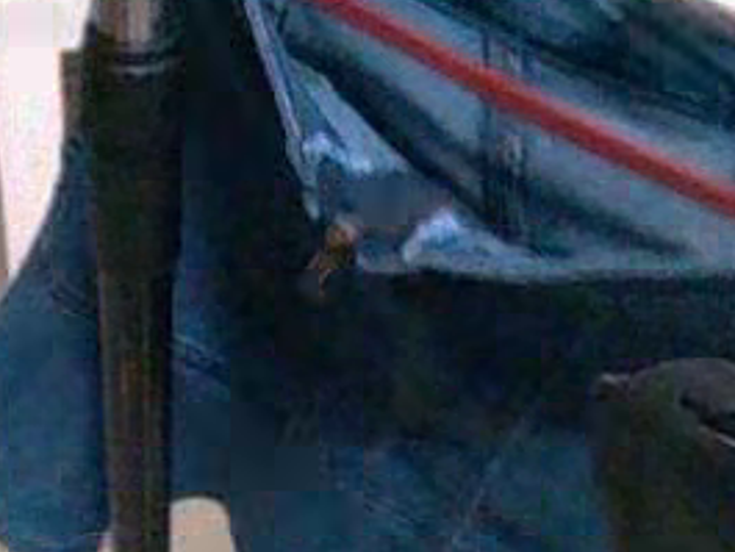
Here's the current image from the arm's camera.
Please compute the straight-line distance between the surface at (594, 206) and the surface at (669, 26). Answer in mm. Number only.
53
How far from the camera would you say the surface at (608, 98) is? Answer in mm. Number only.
331
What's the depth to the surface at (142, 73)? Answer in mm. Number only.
288
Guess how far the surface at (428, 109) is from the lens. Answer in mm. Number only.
330
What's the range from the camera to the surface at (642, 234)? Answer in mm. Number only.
316
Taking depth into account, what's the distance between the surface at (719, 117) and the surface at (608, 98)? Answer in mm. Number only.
29
